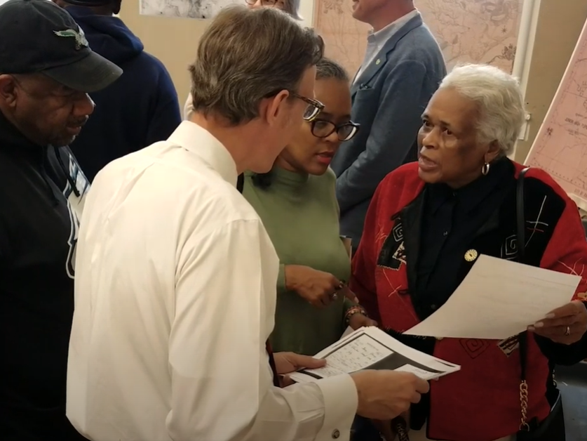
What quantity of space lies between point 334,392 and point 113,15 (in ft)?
5.19

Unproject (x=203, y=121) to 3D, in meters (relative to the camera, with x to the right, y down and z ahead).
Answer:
(-0.14, -0.15, 1.01)

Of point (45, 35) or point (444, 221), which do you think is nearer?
point (45, 35)

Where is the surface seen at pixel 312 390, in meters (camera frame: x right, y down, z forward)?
(0.03, 0.26, 1.04)

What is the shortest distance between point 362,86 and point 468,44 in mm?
1603

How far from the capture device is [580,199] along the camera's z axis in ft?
10.6

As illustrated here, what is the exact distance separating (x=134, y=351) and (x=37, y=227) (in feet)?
1.70

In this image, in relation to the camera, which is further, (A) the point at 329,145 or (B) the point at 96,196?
(A) the point at 329,145

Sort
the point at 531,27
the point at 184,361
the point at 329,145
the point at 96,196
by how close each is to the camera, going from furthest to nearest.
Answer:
1. the point at 531,27
2. the point at 329,145
3. the point at 96,196
4. the point at 184,361

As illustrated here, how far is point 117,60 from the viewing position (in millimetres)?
1933

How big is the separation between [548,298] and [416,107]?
96cm

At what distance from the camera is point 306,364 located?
1.33 m

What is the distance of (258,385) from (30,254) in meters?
0.65

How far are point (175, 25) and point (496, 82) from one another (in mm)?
3213

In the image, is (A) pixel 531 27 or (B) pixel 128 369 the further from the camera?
(A) pixel 531 27

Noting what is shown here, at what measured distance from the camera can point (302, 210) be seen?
5.24 feet

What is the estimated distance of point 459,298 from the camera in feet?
4.48

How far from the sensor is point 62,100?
1345 mm

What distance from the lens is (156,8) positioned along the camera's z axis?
4.40 m

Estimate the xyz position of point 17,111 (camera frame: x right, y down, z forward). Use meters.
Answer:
(-0.55, -0.22, 1.31)

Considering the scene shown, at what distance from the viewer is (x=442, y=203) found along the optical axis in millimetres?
1663

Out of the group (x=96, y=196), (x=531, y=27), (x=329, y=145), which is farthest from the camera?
(x=531, y=27)

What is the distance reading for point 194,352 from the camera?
85 centimetres
